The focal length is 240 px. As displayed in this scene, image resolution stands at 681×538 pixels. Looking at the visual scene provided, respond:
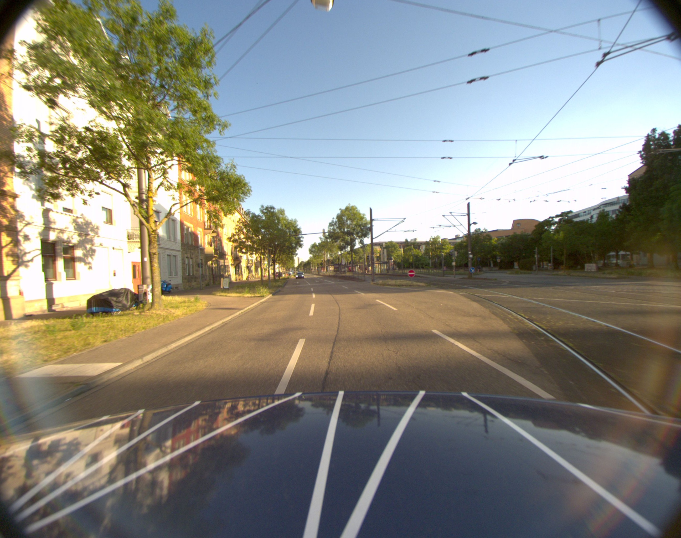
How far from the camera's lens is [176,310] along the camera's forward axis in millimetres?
10535

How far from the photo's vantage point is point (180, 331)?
721 cm

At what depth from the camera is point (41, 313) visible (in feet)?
36.0

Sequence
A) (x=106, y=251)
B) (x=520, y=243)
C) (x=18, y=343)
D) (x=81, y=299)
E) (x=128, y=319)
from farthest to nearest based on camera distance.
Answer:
(x=520, y=243) → (x=106, y=251) → (x=81, y=299) → (x=128, y=319) → (x=18, y=343)

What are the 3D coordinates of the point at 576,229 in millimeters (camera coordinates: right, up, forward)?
(33034, 5970, 33741)

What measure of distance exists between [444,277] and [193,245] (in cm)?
2984

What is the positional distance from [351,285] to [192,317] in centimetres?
1461

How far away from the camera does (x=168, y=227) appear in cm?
2284

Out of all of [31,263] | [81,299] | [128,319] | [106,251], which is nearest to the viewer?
[128,319]

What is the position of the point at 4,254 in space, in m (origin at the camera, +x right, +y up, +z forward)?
(-13.61, 0.67, 9.63)

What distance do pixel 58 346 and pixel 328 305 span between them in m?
8.46

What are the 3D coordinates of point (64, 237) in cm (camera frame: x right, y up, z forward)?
(-1429, 174, 1234)

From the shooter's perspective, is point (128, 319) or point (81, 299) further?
point (81, 299)

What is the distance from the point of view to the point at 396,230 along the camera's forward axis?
28.0 metres

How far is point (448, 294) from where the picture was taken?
41.2ft

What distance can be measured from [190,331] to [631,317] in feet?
40.1

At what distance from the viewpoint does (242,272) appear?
54135 millimetres

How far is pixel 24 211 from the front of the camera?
10.5 meters

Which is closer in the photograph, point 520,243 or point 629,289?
point 629,289

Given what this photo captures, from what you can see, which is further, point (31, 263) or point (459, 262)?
point (459, 262)

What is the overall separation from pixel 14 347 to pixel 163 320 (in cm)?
313

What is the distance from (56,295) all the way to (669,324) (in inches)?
889

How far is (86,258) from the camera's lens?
534 inches
